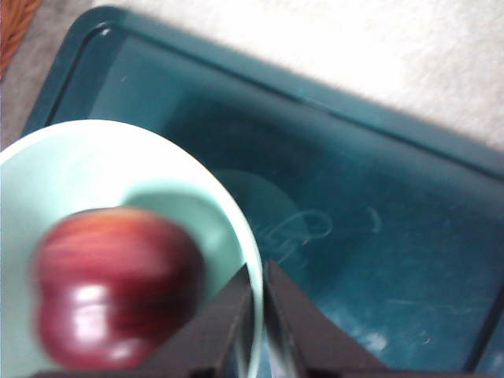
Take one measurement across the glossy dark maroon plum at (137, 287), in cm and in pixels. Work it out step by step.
True span ≈ 5.3 cm
Opposite edges: (37, 287), (201, 287)
Span in pixels = 201 - 37 = 164 px
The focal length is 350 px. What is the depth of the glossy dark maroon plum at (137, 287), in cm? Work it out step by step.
Depth = focal length · true span / span in pixels = 350 · 5.3 / 164 = 11.3 cm
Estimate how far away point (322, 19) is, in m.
0.179
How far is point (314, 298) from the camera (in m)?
0.165
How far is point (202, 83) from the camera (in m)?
0.187
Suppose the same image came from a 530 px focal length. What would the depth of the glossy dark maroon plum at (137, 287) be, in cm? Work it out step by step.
Depth = focal length · true span / span in pixels = 530 · 5.3 / 164 = 17.1 cm
